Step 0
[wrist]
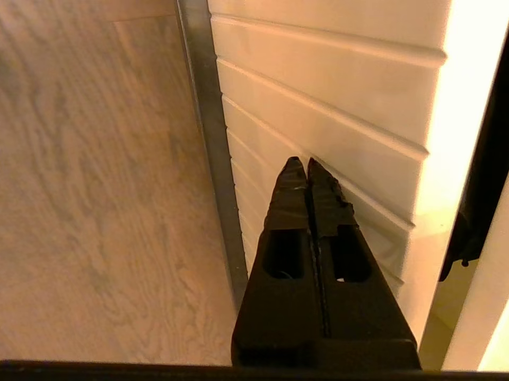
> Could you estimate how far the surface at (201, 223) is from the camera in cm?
56.5 cm.
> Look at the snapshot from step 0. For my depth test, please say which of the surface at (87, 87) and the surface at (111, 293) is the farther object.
The surface at (111, 293).
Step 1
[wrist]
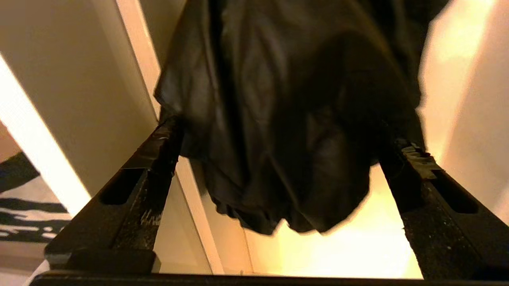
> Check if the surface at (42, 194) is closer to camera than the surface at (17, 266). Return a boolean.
True
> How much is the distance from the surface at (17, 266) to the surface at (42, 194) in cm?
50.6 cm.
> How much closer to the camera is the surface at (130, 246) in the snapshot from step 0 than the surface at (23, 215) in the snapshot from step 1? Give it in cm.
39.0 cm.
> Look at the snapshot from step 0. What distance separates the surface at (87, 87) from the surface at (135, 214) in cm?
18.8 cm.
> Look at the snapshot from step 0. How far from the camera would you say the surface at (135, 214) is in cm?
51.1 cm.
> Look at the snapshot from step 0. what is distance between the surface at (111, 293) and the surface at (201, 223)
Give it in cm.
18.0 cm.
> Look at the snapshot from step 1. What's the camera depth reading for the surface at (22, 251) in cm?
106.0 cm.
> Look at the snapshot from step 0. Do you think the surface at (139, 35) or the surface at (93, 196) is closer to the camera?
The surface at (139, 35).
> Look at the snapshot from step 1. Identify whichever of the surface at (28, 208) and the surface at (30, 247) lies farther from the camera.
The surface at (30, 247).
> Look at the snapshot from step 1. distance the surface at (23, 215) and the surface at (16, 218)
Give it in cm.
4.6 cm.
